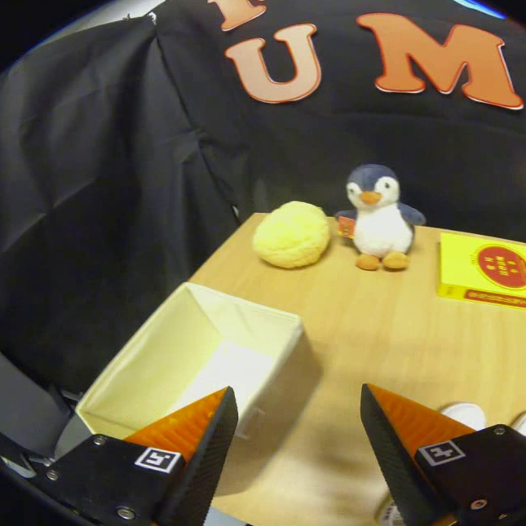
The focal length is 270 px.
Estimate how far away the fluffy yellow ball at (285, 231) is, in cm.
56.8
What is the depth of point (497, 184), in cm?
46.8
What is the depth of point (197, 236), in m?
0.982
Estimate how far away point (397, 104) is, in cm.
45.7
